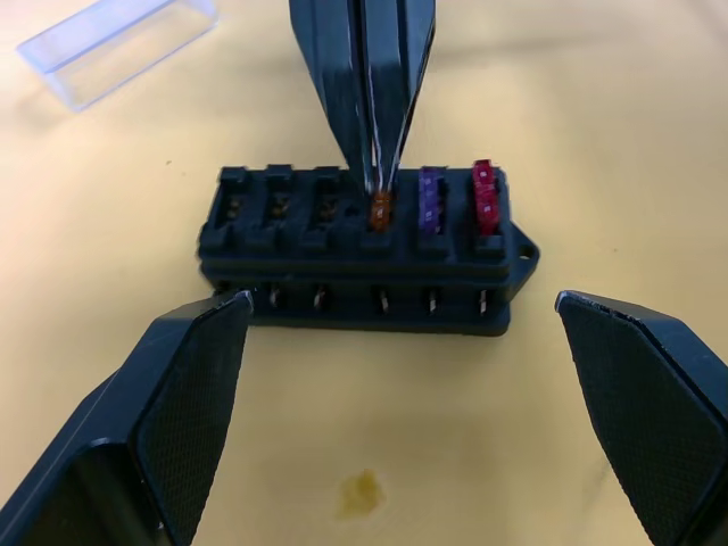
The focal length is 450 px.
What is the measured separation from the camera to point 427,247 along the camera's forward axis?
0.388 ft

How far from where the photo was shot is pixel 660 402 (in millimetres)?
66

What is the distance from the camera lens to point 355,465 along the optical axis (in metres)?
0.119

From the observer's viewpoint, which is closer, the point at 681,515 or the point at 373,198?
the point at 681,515

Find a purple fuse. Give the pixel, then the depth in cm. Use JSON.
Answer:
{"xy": [433, 193], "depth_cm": 12.5}

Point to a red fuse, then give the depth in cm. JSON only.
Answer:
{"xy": [487, 198], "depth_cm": 11.8}

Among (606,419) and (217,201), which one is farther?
(217,201)

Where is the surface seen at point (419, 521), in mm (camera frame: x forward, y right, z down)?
(111, 16, 64)

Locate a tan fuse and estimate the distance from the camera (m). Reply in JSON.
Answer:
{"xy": [382, 209], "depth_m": 0.121}

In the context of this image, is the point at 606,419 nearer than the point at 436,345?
Yes

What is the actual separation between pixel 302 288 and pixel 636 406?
8.9cm

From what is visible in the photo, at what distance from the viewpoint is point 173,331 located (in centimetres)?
7.2

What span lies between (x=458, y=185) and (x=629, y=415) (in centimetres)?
7.7

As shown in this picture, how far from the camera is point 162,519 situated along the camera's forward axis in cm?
6.1

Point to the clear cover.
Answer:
[115,44]

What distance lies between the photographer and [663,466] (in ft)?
0.215

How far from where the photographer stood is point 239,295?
0.096 metres

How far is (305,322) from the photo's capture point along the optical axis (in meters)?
0.139

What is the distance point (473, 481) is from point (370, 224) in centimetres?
7.2

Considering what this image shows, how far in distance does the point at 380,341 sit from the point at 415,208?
0.137 feet

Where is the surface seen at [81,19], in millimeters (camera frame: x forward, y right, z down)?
(241, -146, -130)
